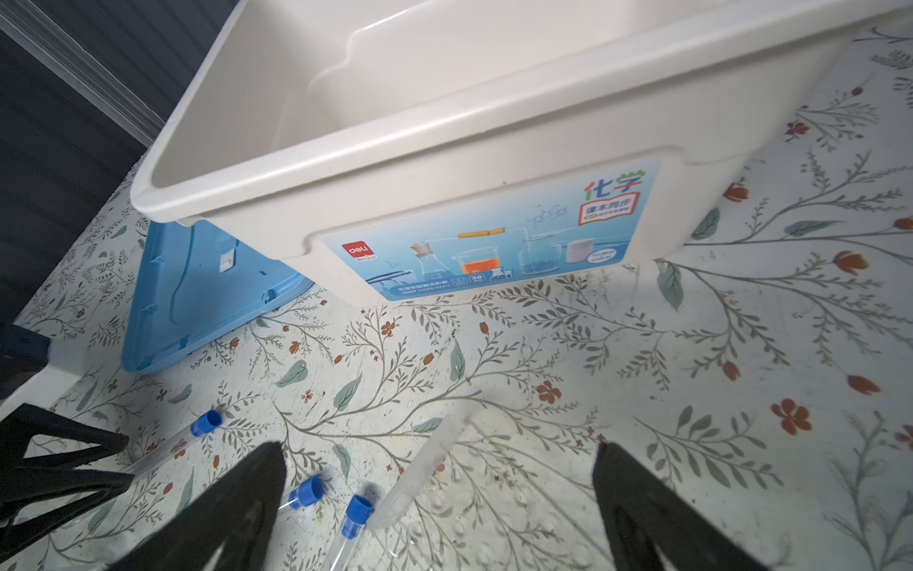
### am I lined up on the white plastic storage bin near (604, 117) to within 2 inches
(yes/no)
No.

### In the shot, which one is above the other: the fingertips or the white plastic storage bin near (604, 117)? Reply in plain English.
In the shot, the white plastic storage bin near (604, 117) is above the fingertips.

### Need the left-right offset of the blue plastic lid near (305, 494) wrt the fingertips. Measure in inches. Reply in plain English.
3.6 inches to the left, more or less.

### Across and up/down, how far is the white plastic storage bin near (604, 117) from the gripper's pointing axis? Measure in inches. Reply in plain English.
To line the gripper up with the white plastic storage bin near (604, 117) in its own frame, it should move 2.5 inches to the right and 3.3 inches up.

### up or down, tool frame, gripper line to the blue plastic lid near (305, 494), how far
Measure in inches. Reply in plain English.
Moving 5.6 inches down aligns it.

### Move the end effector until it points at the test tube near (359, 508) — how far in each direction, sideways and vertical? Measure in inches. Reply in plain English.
Jog 2.0 inches to the left and 5.3 inches down.

